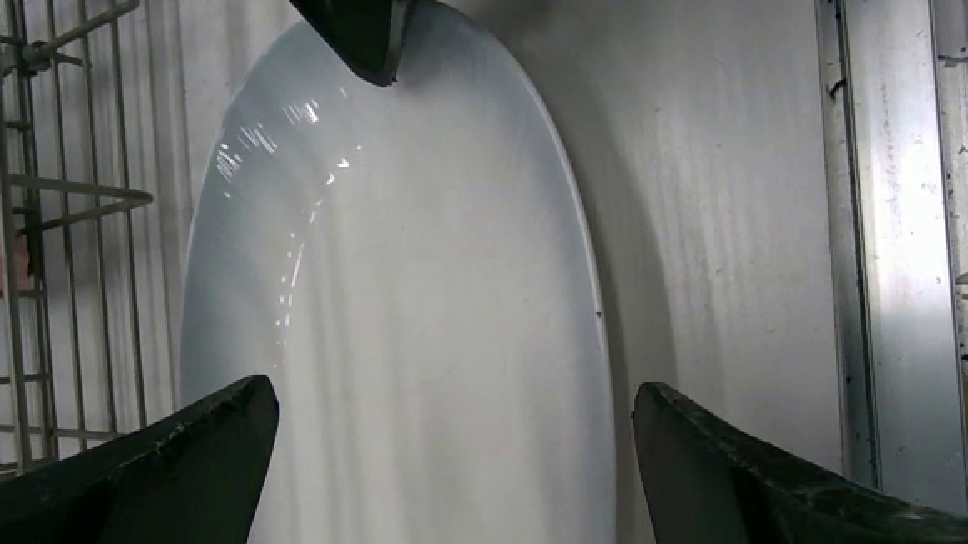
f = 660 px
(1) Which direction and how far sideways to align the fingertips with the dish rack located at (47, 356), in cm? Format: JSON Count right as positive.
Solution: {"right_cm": -23.1}
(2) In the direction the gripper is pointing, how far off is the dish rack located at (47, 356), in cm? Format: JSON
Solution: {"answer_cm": 12.9}
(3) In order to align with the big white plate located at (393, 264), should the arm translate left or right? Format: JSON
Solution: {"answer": "left"}
